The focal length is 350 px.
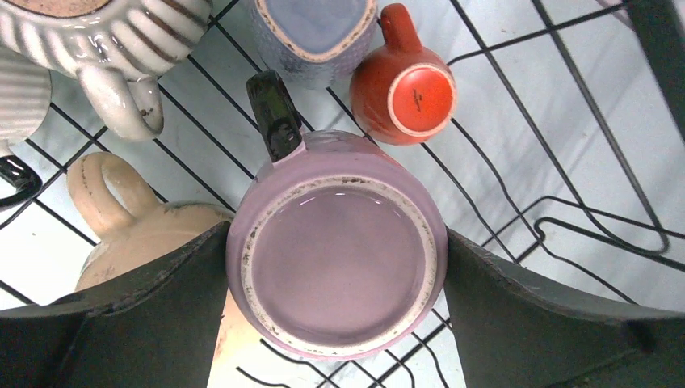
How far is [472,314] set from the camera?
10.8 centimetres

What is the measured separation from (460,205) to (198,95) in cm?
21.6

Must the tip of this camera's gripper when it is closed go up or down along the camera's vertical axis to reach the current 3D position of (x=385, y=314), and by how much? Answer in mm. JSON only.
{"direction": "down", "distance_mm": 26}

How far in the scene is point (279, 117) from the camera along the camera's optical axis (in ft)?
0.392

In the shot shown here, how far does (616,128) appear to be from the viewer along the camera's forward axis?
300mm

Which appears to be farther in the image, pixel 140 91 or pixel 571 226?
pixel 571 226

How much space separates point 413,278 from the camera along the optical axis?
0.126 meters

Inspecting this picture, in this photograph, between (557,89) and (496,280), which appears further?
(557,89)

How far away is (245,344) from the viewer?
7.00 inches

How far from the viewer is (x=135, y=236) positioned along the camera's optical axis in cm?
15.5

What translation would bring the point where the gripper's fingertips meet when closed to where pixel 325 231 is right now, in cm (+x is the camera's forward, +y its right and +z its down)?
(-3.0, -0.5, -0.5)

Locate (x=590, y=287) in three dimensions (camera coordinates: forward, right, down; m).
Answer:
(0.342, 0.244, 0.091)

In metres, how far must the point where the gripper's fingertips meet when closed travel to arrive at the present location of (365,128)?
0.099

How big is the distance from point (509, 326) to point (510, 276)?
12mm

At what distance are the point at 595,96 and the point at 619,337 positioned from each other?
1.019ft

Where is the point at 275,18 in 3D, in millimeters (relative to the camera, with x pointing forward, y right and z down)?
(132, -27, -67)

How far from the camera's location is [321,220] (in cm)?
11.9

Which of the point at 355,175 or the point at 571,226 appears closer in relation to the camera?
the point at 355,175

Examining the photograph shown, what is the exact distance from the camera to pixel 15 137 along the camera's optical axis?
0.636 feet

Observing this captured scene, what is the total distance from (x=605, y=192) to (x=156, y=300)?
0.369m

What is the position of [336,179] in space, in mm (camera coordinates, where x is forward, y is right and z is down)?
(112, -3, -5)

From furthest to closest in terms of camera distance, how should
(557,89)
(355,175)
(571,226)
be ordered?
(571,226)
(557,89)
(355,175)

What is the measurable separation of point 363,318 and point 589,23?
0.971ft

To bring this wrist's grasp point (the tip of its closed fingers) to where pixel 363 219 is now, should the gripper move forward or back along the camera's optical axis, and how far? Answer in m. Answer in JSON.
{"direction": "back", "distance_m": 0.030}

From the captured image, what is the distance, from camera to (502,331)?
88 mm

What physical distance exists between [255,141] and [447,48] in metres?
0.157

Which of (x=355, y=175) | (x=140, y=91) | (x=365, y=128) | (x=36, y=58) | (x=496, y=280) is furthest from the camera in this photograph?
(x=365, y=128)
